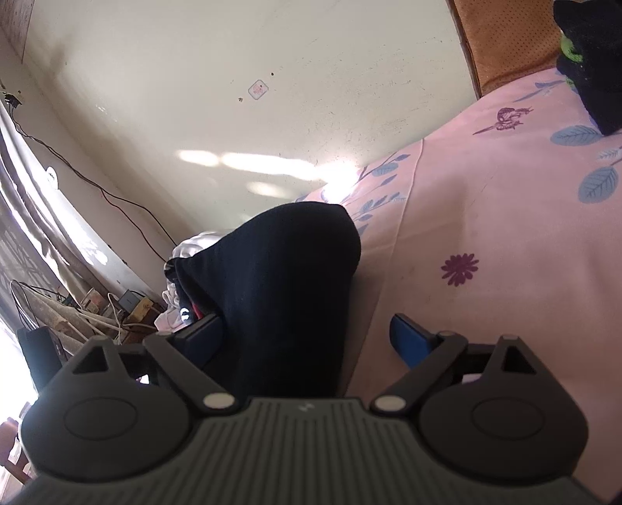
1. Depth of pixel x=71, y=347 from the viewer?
55.0 cm.
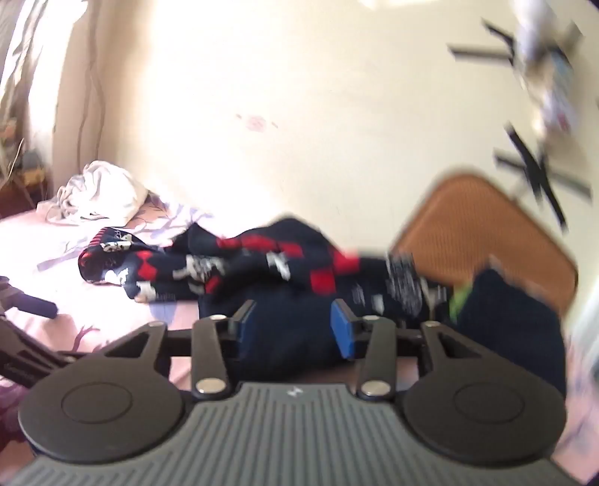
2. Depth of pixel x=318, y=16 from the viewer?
35.5 cm.
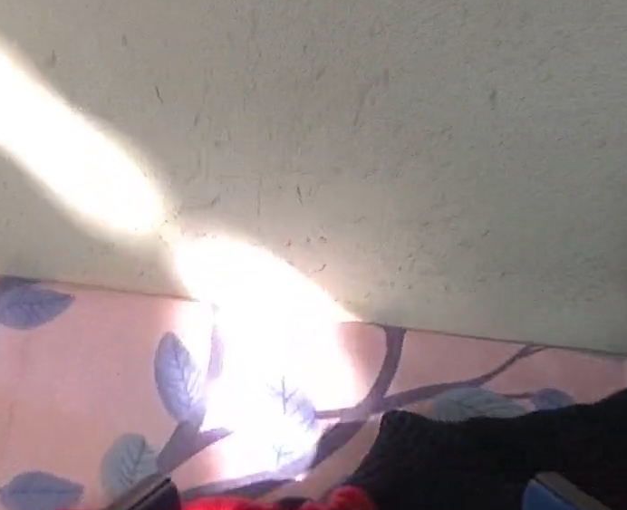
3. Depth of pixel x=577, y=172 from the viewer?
20.8 cm.
